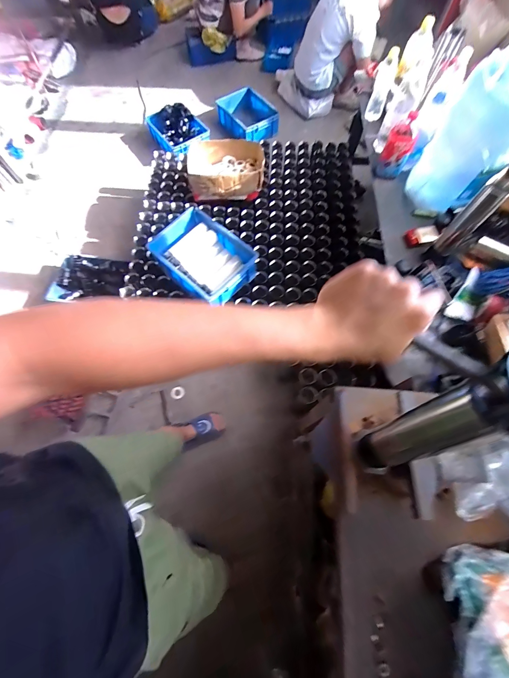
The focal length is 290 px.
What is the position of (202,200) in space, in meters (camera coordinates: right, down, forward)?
(-0.276, -0.735, 1.534)

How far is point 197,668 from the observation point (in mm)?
983

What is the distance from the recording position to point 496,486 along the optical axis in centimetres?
61.4

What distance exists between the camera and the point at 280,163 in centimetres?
171.8

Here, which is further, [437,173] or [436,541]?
[437,173]

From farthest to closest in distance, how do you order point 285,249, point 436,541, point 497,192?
point 285,249 → point 497,192 → point 436,541

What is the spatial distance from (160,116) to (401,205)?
1974mm

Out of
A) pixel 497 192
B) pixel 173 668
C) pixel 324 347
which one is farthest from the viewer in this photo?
pixel 173 668

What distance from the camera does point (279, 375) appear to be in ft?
4.726

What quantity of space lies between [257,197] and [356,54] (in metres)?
1.466

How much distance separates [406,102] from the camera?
1129 mm

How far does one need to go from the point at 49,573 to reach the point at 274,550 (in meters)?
1.099

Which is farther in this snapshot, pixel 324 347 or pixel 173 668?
pixel 173 668

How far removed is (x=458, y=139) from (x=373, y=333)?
3.627 ft

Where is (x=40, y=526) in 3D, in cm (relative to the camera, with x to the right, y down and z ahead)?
(-23.3, 20.4, 31.5)

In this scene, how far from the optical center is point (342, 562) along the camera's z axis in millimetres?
682

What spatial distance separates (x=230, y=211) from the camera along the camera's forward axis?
5.061ft

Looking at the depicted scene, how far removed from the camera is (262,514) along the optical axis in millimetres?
1250

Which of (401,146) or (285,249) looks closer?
(401,146)

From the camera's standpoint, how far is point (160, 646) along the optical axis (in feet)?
1.543

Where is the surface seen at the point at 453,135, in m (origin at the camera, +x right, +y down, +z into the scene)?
(0.659, -0.676, 0.982)

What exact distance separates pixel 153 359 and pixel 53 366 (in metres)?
0.071

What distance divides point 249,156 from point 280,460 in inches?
61.90
